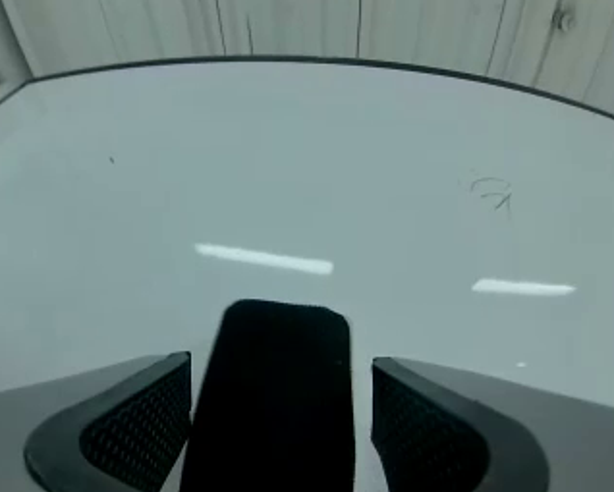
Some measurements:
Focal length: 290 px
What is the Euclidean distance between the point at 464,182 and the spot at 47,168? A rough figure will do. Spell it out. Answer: sixteen inches
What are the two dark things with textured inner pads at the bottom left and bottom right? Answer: They are the fingers of a gripper.
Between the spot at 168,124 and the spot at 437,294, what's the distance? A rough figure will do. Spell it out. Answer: eleven inches
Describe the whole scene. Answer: A smooth, pale, glossy surface with a dark rim fills most of the view, with two bright streaks of reflected light and a few thin dark marks on it. Beyond its far edge is a pale wood-grain surface. At the bottom are two dark gripper fingers with textured pads, with a black rounded block shape between them.
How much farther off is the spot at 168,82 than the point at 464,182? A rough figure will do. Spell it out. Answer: four inches
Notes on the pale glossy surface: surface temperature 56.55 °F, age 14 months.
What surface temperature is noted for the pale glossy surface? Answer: 56.55 °F
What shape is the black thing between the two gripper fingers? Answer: It is roughly a rectangle with rounded corners.
